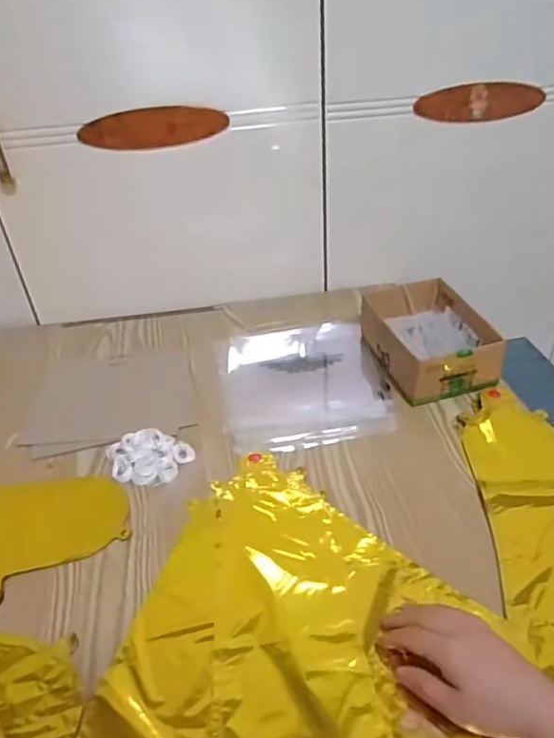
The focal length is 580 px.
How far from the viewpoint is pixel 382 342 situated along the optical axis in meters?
0.767

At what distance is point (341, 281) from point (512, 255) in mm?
448

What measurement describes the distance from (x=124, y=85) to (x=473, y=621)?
752 millimetres

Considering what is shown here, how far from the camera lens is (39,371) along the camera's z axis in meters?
0.809

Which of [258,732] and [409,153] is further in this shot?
[409,153]

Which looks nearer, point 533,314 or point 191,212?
point 191,212

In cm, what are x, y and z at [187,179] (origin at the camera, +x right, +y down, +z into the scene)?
(-13.0, -27.7, 86.7)

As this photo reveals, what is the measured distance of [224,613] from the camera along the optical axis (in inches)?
19.77

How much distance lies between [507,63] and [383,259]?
12.86 inches

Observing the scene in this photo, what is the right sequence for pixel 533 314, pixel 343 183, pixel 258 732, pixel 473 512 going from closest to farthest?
pixel 258 732
pixel 473 512
pixel 343 183
pixel 533 314

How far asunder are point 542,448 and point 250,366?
1.240ft

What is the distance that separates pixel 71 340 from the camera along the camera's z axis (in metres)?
0.869

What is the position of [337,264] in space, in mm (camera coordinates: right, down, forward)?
(102, -171, 960)

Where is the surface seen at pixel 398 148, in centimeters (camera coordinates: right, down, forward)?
(18.3, -32.8, 87.0)

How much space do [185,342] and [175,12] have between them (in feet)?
1.384

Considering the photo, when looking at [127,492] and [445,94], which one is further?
[445,94]

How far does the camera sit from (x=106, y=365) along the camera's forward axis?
81.8 cm

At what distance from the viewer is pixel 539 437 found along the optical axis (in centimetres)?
63.9

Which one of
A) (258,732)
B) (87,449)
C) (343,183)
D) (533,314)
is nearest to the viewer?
(258,732)

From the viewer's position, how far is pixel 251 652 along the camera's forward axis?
0.473 metres

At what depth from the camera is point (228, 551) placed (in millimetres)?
552

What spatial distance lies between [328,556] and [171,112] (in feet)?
1.948

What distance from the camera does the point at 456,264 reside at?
1.216 m
